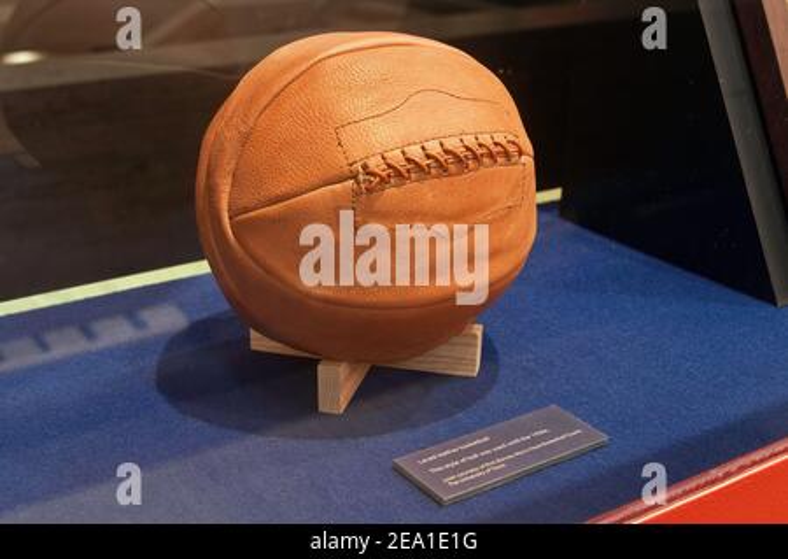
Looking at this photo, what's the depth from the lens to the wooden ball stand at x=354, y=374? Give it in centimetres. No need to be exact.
115 centimetres.
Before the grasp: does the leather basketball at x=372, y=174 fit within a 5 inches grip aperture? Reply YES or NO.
NO
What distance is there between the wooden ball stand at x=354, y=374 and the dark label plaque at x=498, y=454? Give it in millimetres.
Approximately 132 millimetres.
